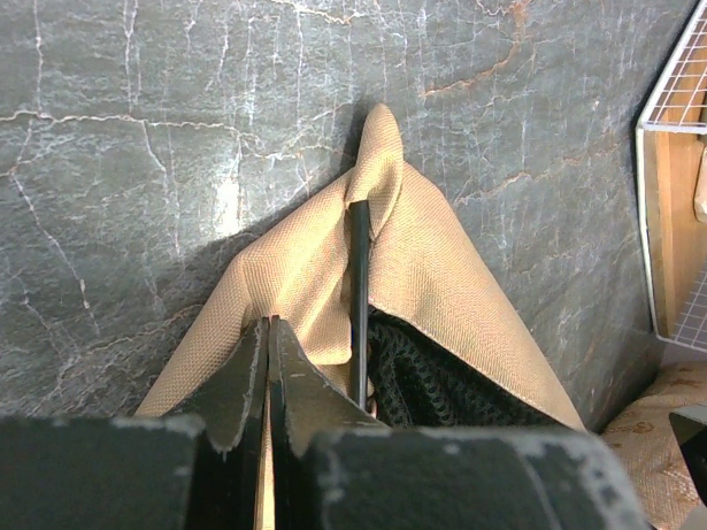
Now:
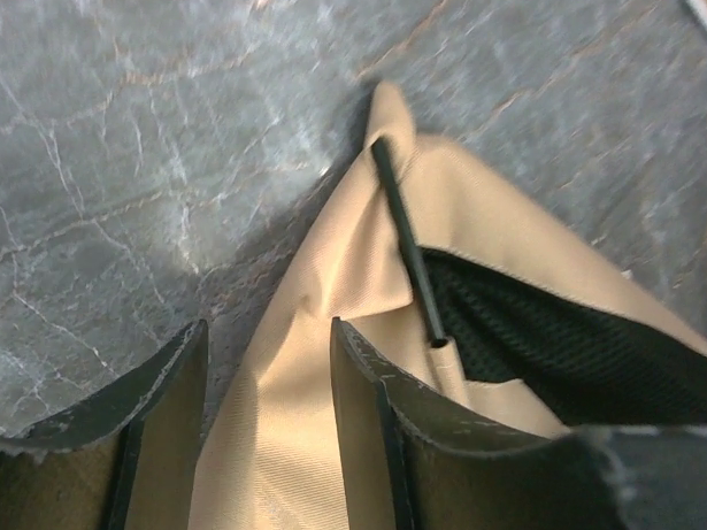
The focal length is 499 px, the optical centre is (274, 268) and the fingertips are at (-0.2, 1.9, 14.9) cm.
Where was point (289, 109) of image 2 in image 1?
[365, 95]
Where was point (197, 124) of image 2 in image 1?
[283, 65]
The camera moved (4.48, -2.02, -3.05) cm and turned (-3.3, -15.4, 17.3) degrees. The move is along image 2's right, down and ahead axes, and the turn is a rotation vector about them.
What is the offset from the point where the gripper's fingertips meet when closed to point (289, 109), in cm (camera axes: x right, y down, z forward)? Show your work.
Same point in image 1: (365, 95)
Lens distortion: small
With the camera's turn undone = (365, 95) rotated by (3.3, 15.4, -17.3) degrees = (448, 5)
Shift in x = 448 - 289 = 159 px
Pixels from centre = 448 - 274 = 174 px
Depth = (focal length * move right - pixels from centre * move ahead) / shift = (499 * 4.48 - 174 * (-3.05)) / 159 = (2235.52 - (-530.7)) / 159 = 2766.22 / 159 = 17.4 cm
Right of the camera = (x - centre x) * depth / focal length = (289 - 274) * 17.4 / 499 = 0.5 cm
Down from the camera = (y - centre y) * depth / focal length = (109 - 268) * 17.4 / 499 = -5.5 cm
Offset = (right, down, depth) - fingertips = (0.5, -5.5, 17.4) - (-0.2, 1.9, 14.9) = (0.7, -7.4, 2.5) cm
Between the fingers? no
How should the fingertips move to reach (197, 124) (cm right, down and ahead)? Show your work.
Same point in image 1: (283, 65)
Lens distortion: small
With the camera's turn undone = (283, 65) rotated by (3.3, 15.4, -17.3) degrees = (351, 11)
Shift in x = 351 - 197 = 154 px
Pixels from centre = 351 - 274 = 77 px
Depth = (focal length * move right - pixels from centre * move ahead) / shift = (499 * 4.48 - 77 * (-3.05)) / 154 = (2235.52 - (-234.85)) / 154 = 2470.37 / 154 = 16.0 cm
Right of the camera = (x - centre x) * depth / focal length = (197 - 274) * 16.0 / 499 = -2.5 cm
Down from the camera = (y - centre y) * depth / focal length = (124 - 268) * 16.0 / 499 = -4.6 cm
Offset = (right, down, depth) - fingertips = (-2.5, -4.6, 16.0) - (-0.2, 1.9, 14.9) = (-2.3, -6.5, 1.1) cm
Between the fingers? no
